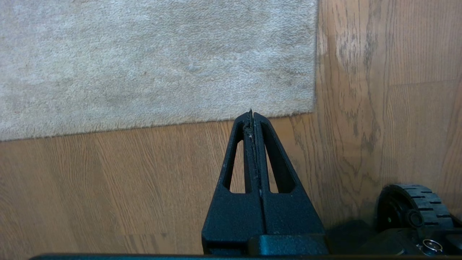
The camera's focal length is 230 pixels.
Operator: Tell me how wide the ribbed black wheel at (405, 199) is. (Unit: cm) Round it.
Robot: 7 centimetres
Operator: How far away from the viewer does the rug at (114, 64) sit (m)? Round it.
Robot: 0.47 metres
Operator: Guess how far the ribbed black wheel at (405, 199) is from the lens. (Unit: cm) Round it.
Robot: 47 centimetres
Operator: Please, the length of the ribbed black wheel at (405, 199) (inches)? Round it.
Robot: 5 inches
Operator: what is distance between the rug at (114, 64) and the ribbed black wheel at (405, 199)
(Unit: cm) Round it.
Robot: 66 centimetres
